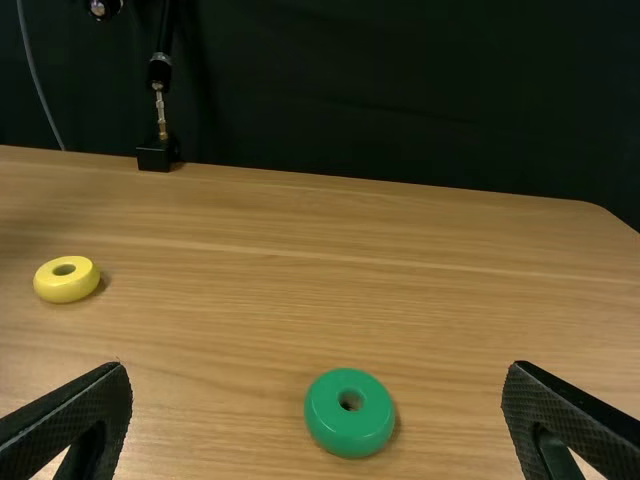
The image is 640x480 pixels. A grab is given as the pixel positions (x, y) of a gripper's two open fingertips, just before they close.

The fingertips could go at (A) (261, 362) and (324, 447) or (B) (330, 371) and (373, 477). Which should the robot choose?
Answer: B

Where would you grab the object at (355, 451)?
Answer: [[289, 402], [408, 438]]

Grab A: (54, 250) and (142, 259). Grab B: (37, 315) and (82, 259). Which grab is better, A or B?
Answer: B

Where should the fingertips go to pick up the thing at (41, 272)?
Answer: [[21, 298], [113, 273]]

